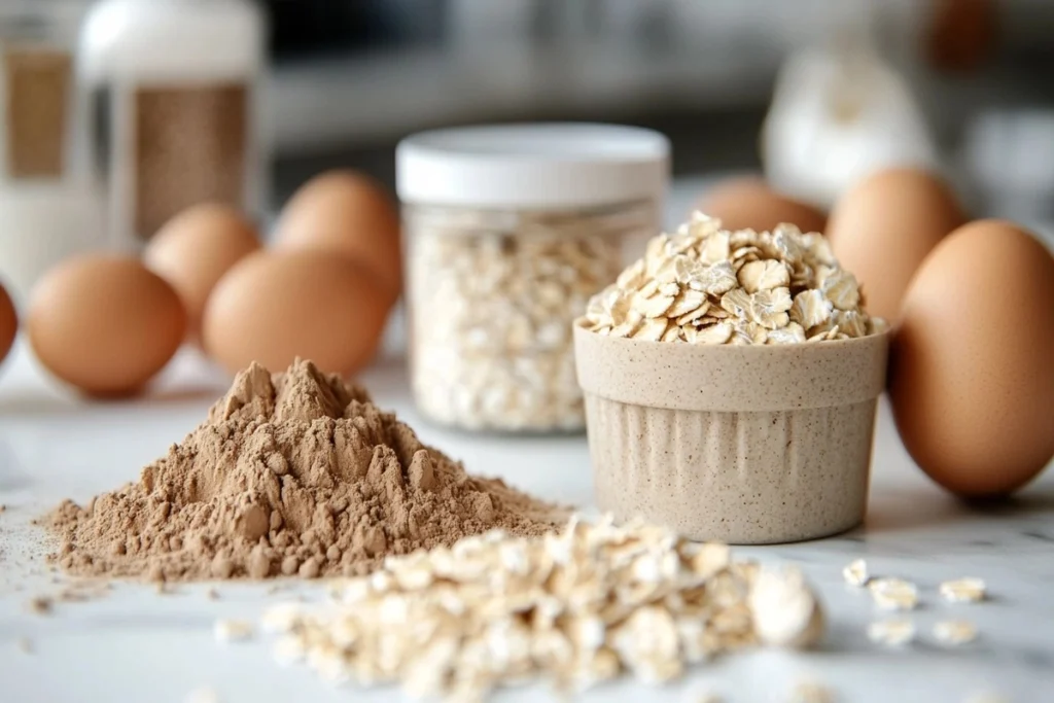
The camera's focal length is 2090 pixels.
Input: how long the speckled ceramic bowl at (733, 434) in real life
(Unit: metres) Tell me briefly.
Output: Best guess, 0.060 meters.
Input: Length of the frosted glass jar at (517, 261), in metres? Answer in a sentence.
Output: I make the frosted glass jar at (517, 261) about 0.082 meters.
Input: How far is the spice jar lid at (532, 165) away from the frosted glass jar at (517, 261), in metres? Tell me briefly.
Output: Estimated: 0.025 meters.
